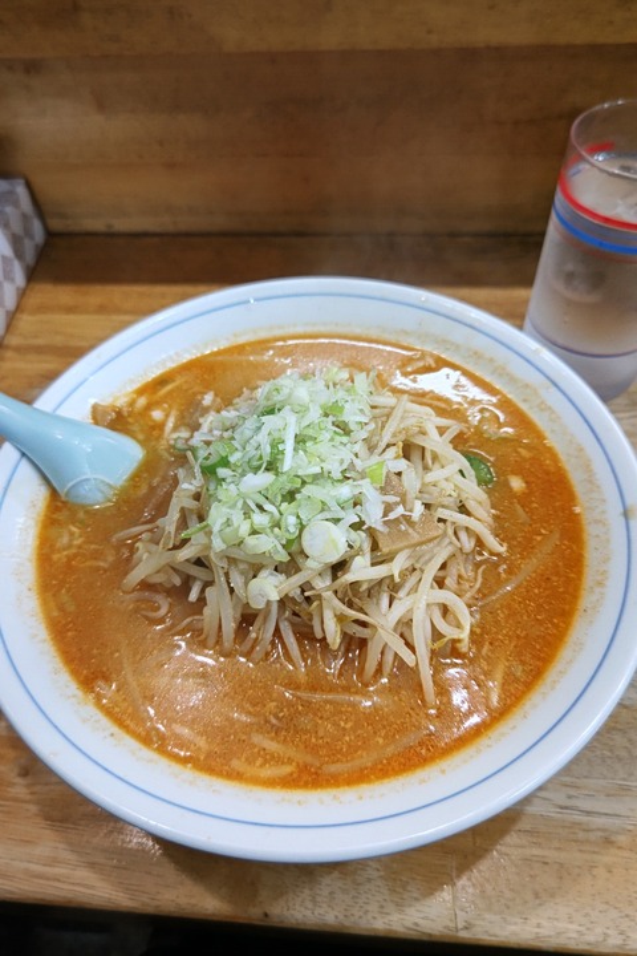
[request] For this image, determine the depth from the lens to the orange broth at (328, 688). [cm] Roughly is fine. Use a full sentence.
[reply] The orange broth at (328, 688) has a depth from the camera of 39 cm.
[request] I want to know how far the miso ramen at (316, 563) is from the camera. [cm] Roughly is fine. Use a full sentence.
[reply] Seen from the camera, the miso ramen at (316, 563) lies at a depth of 39 cm.
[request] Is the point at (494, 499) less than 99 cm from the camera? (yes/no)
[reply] Yes
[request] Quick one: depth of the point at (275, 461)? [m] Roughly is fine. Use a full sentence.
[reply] From the viewpoint of this photo, the point at (275, 461) is 0.40 m away.
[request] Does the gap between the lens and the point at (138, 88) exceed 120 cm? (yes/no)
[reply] No
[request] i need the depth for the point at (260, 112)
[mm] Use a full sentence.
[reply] In this image, the depth of the point at (260, 112) is roughly 507 mm.
